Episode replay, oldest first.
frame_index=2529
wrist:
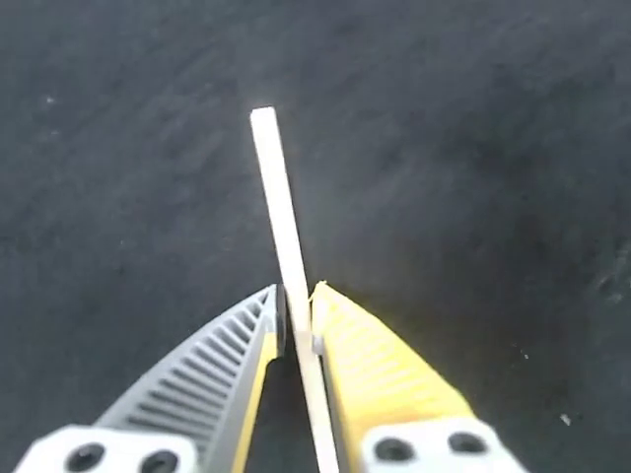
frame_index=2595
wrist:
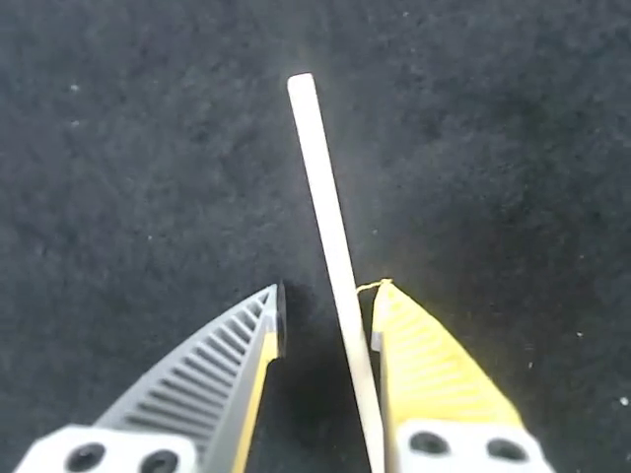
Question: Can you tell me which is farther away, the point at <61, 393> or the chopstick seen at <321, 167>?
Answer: The point at <61, 393>.

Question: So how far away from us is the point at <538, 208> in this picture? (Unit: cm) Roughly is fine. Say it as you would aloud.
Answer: Twelve centimetres.

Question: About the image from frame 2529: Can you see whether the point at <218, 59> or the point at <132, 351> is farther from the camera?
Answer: The point at <132, 351>.

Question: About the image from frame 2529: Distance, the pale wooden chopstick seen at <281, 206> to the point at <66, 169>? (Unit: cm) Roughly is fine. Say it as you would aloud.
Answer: Six centimetres.

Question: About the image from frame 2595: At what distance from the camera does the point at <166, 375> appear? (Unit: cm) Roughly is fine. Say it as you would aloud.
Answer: Nine centimetres.

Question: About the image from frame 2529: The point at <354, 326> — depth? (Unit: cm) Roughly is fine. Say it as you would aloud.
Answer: Eleven centimetres.

